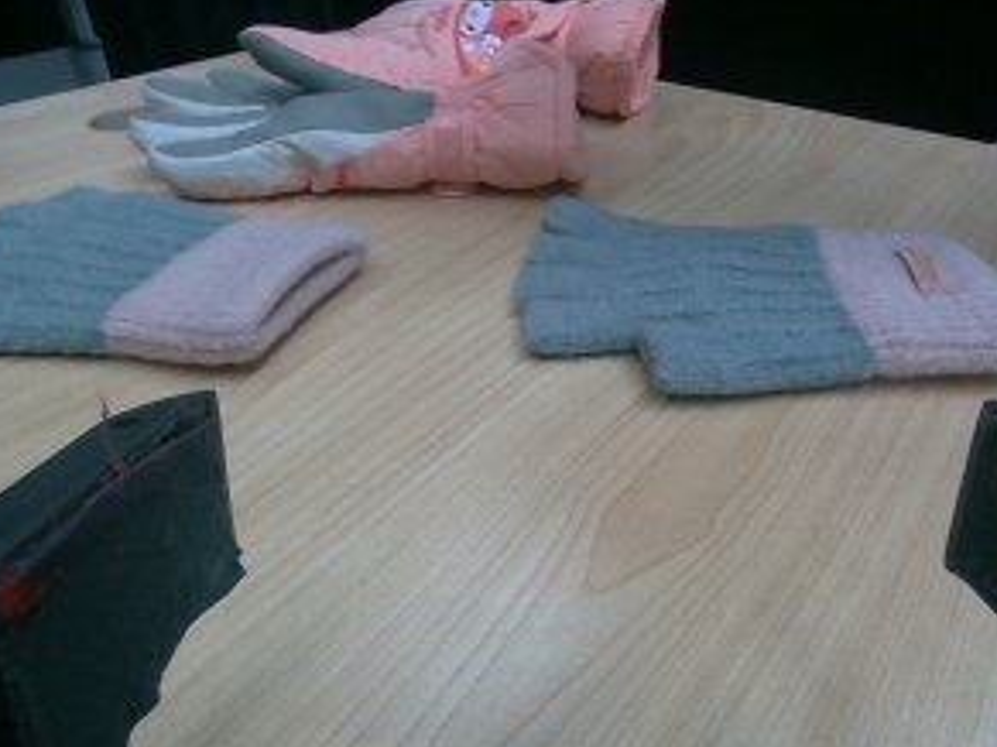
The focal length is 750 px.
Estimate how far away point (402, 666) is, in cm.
14.5
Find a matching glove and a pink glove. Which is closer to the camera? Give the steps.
Matching glove: pixel (244, 135), depth ≈ 31.9 cm
Pink glove: pixel (412, 29), depth ≈ 42.5 cm
Comparison: 31.9 < 42.5
Closer to the camera: matching glove
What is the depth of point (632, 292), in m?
0.244
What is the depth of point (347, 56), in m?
0.344
